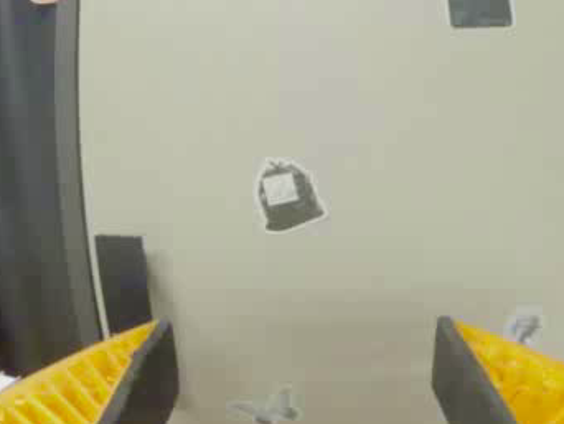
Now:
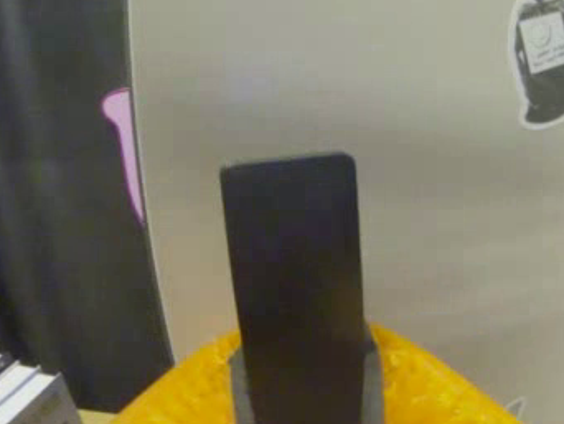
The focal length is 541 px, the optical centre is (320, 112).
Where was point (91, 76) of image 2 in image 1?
hidden
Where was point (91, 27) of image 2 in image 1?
hidden
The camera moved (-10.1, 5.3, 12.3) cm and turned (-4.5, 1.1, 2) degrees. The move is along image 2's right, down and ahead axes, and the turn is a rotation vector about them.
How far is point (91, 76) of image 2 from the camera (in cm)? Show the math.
Match in image 1: hidden, so can't triangulate
Depth ≈ 78.4 cm
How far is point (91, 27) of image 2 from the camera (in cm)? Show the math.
Match in image 1: hidden, so can't triangulate
Depth ≈ 78.0 cm
